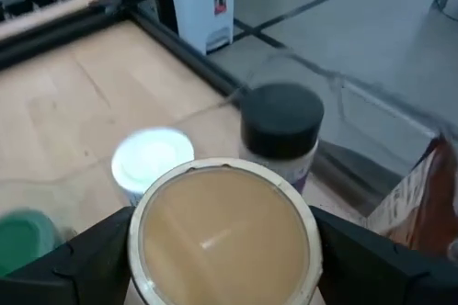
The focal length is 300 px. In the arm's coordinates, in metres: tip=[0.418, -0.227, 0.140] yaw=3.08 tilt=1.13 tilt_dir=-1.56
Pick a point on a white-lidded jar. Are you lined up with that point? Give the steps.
White-lidded jar: at (153, 152)
Going straight down, the gripper lands at: (217, 217)
Offset right in the picture ~ -0.032 m
Offset up in the picture ~ 0.053 m
Picture right, in the arm's axes = (cos(yaw), sin(yaw)) = (cos(3.08), sin(3.08)) = (-0.998, 0.062)
Picture up, in the arm's axes = (-sin(yaw), cos(yaw)) = (-0.062, -0.998)
Move = offset right * picture right + offset up * picture up = -0.032 * (-0.998, 0.062) + 0.053 * (-0.062, -0.998) = (0.029, -0.055) m
New position = tip + move = (0.418, -0.227) + (0.029, -0.055) = (0.447, -0.282) m
Length of the move = sqrt(0.029**2 + (-0.055)**2) = 0.062 m
Lined up (within 0.02 m)? 0.062 >= 0.02, so no
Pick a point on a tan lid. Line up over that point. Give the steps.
Tan lid: at (222, 236)
Going straight down, the gripper lands at: (217, 217)
Offset right in the picture ~ 0.002 m
Offset up in the picture ~ -0.014 m
Picture right, in the arm's axes = (cos(yaw), sin(yaw)) = (cos(3.08), sin(3.08)) = (-0.998, 0.062)
Picture up, in the arm's axes = (-sin(yaw), cos(yaw)) = (-0.062, -0.998)
Move = offset right * picture right + offset up * picture up = 0.002 * (-0.998, 0.062) + (-0.014) * (-0.062, -0.998) = (-0.001, 0.014) m
New position = tip + move = (0.418, -0.227) + (-0.001, 0.014) = (0.417, -0.213) m
Length of the move = sqrt((-0.001)**2 + 0.014**2) = 0.014 m
Lined up to begin with (within 0.02 m)? 0.014 < 0.02, so yes
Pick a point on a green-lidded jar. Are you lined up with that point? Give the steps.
Green-lidded jar: at (9, 243)
Going straight down, the gripper lands at: (217, 217)
Offset right in the picture ~ -0.098 m
Offset up in the picture ~ 0.006 m (measured in the arm's xy plane; from this camera angle, the point appears below the landing spot)
Picture right, in the arm's axes = (cos(yaw), sin(yaw)) = (cos(3.08), sin(3.08)) = (-0.998, 0.062)
Picture up, in the arm's axes = (-sin(yaw), cos(yaw)) = (-0.062, -0.998)
Move = offset right * picture right + offset up * picture up = -0.098 * (-0.998, 0.062) + 0.006 * (-0.062, -0.998) = (0.097, -0.012) m
New position = tip + move = (0.418, -0.227) + (0.097, -0.012) = (0.515, -0.239) m
Length of the move = sqrt(0.097**2 + (-0.012)**2) = 0.098 m
Lined up (within 0.02 m)? 0.098 >= 0.02, so no
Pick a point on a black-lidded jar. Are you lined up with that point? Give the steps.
Black-lidded jar: at (281, 117)
Going straight down, the gripper lands at: (217, 217)
Offset right in the picture ~ 0.037 m
Offset up in the picture ~ 0.064 m
Picture right, in the arm's axes = (cos(yaw), sin(yaw)) = (cos(3.08), sin(3.08)) = (-0.998, 0.062)
Picture up, in the arm's axes = (-sin(yaw), cos(yaw)) = (-0.062, -0.998)
Move = offset right * picture right + offset up * picture up = 0.037 * (-0.998, 0.062) + 0.064 * (-0.062, -0.998) = (-0.041, -0.062) m
New position = tip + move = (0.418, -0.227) + (-0.041, -0.062) = (0.377, -0.289) m
Length of the move = sqrt((-0.041)**2 + (-0.062)**2) = 0.074 m
Lined up (within 0.02 m)? 0.074 >= 0.02, so no
